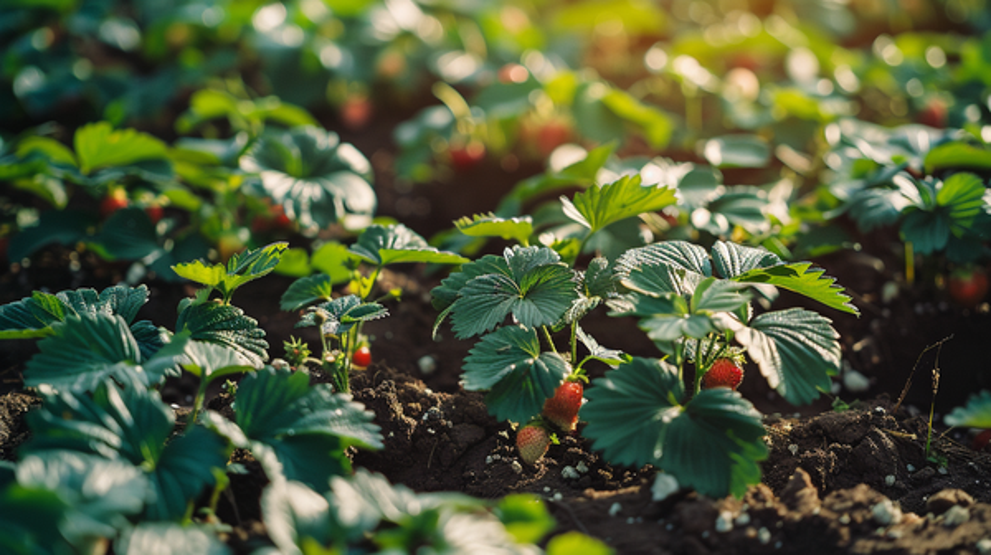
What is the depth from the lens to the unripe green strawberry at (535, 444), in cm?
136.0
